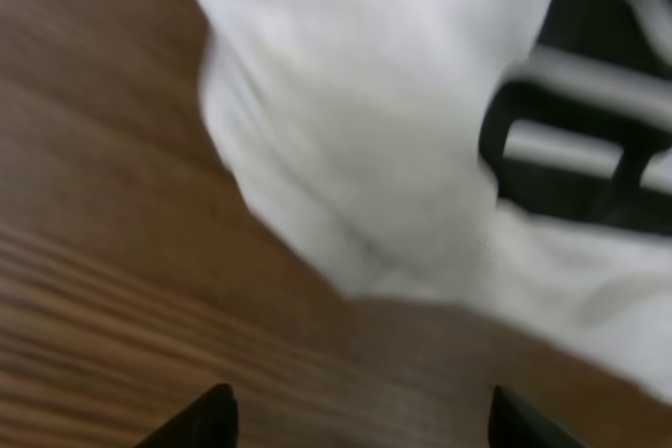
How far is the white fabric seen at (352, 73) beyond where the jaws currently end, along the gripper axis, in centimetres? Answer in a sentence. Projected onto the approach axis, the distance from the fingertips to the white fabric seen at (352, 73) comes to 7 centimetres.
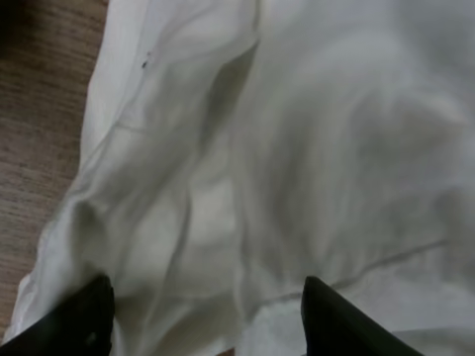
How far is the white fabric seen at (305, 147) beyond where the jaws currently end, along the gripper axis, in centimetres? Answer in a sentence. Projected onto the approach axis, the distance from the fingertips to the white fabric seen at (305, 147) comes to 3 centimetres.
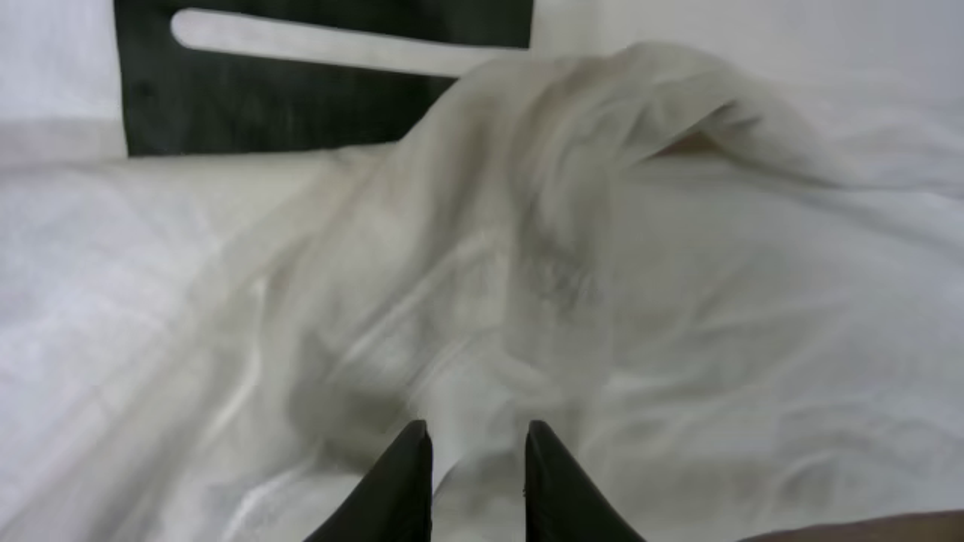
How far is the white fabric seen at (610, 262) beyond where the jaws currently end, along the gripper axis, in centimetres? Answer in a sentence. Projected onto the approach axis, the distance from the fingertips to the white fabric seen at (610, 262) comes to 4 centimetres.
